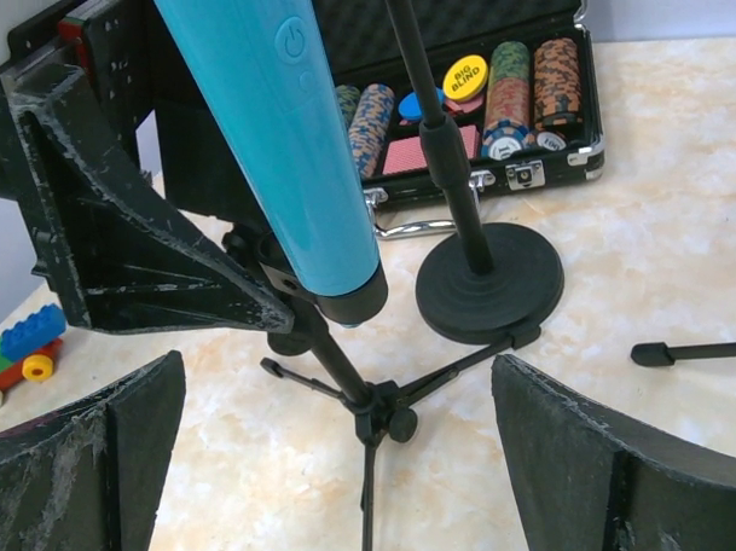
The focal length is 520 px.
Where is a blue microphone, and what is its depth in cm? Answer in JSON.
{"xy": [250, 42], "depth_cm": 11.9}
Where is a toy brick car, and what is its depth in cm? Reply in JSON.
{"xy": [15, 357], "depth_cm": 52.9}
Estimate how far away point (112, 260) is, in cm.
19.0
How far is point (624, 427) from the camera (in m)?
0.093
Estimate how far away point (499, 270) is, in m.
0.381
